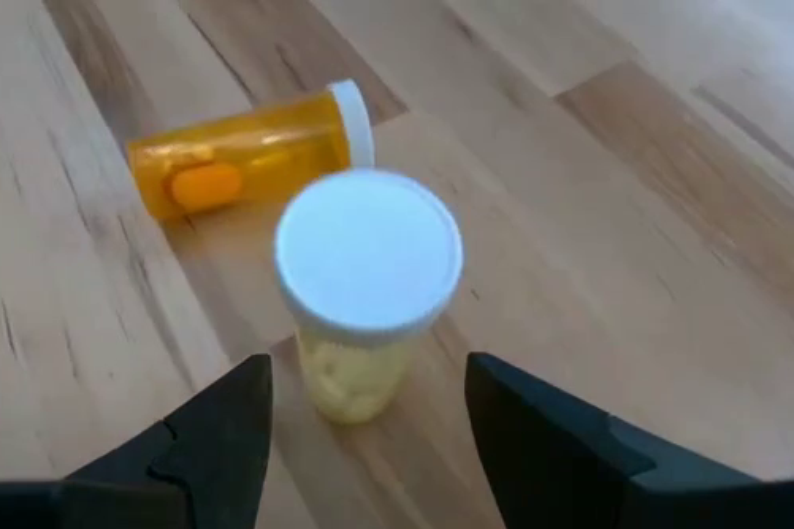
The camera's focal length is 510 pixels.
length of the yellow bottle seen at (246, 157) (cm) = 6.4
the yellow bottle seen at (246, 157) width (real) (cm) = 2.3
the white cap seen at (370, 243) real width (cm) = 2.6
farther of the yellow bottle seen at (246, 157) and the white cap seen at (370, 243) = yellow bottle
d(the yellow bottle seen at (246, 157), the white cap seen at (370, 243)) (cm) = 8.0
